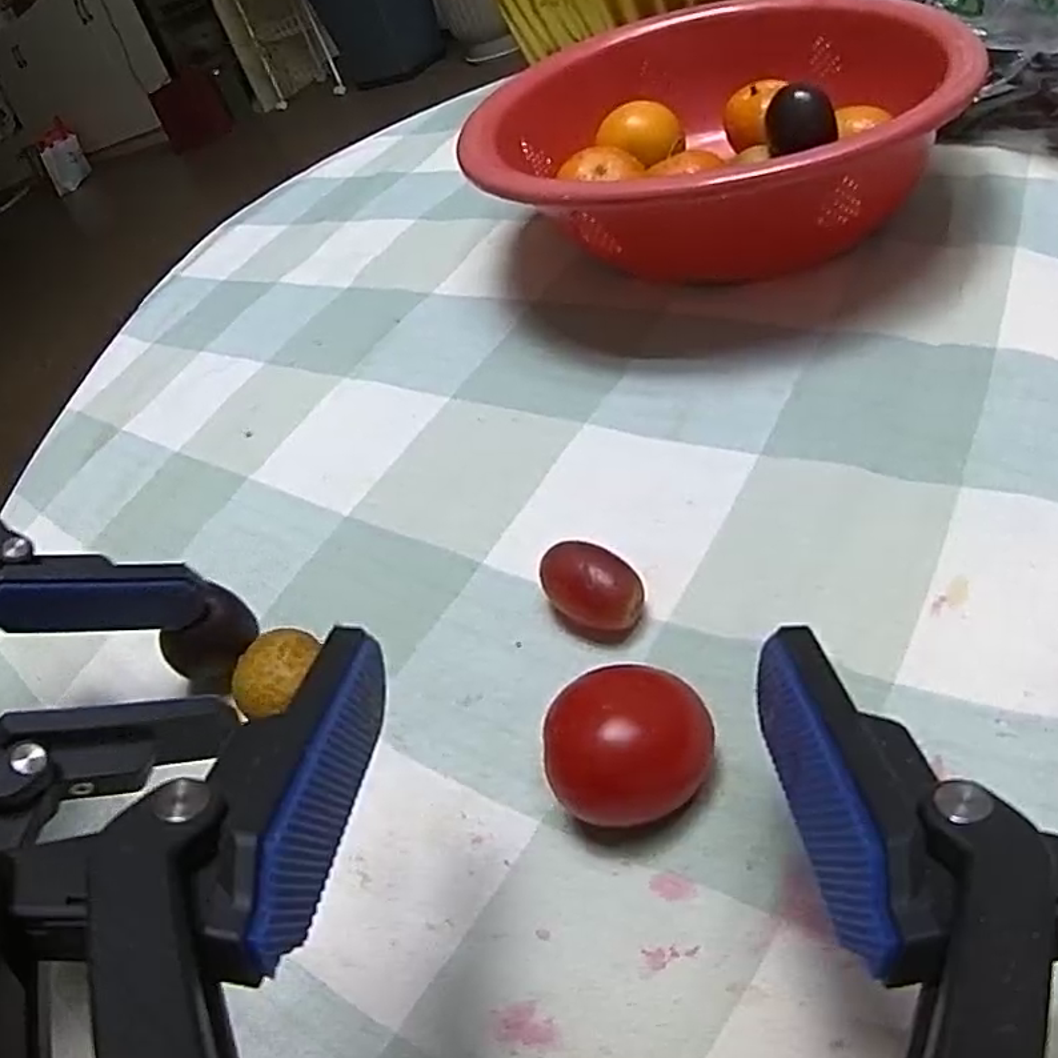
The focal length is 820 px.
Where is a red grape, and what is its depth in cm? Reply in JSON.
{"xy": [593, 588], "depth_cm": 17.8}
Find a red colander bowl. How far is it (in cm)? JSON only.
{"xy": [913, 39], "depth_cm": 27.2}
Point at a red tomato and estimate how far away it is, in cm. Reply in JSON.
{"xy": [629, 745], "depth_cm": 13.6}
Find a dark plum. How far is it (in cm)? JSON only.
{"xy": [800, 115], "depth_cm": 23.7}
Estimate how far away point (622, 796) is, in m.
0.134
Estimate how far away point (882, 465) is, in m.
0.194
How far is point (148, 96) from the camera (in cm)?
288.2
